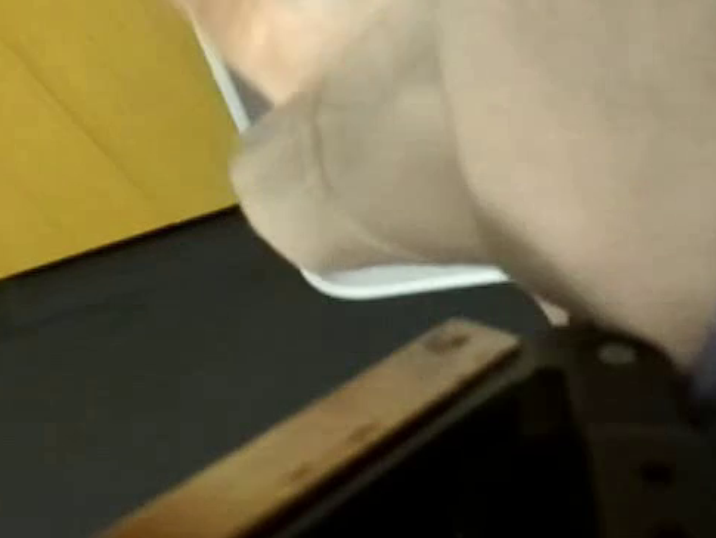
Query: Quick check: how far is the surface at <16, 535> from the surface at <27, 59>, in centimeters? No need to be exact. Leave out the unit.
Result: 28
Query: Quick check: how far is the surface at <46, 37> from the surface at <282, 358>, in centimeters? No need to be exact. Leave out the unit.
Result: 23
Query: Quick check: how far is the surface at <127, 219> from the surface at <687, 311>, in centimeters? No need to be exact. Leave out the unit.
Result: 63
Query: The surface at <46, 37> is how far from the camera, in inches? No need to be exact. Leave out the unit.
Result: 24
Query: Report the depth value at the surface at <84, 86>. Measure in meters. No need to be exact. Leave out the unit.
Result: 0.64
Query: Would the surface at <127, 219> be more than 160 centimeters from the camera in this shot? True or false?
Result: false
